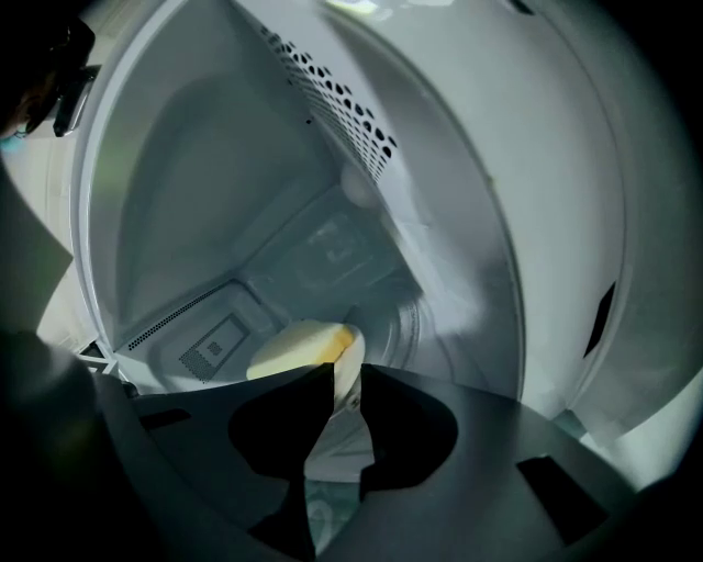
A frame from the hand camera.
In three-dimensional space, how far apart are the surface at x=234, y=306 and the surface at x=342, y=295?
About 20.8 centimetres.
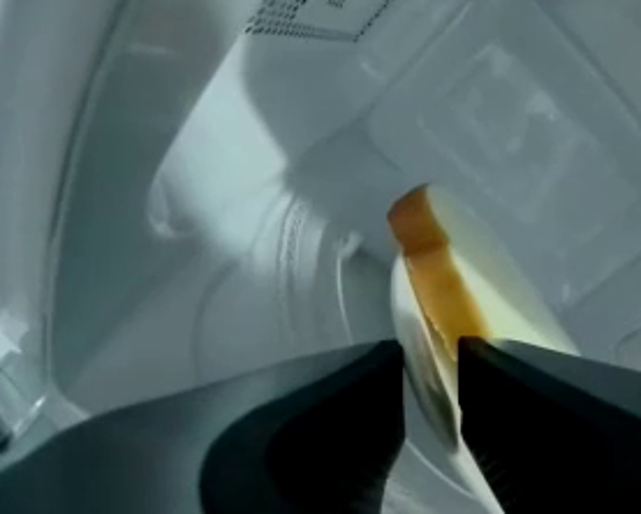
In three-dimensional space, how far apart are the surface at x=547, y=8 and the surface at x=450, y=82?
About 9.1 centimetres.
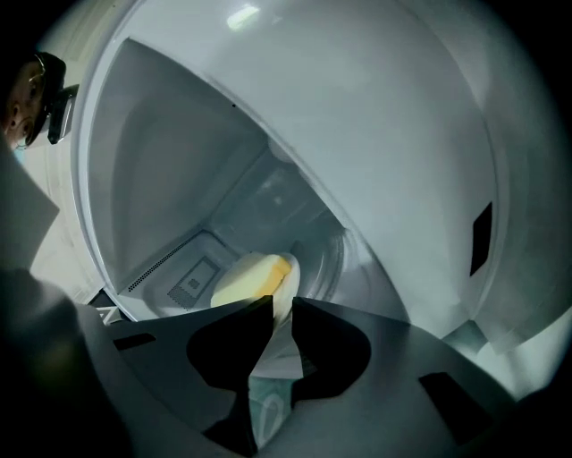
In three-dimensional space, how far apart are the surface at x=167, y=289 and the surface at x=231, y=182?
About 24.6 centimetres.
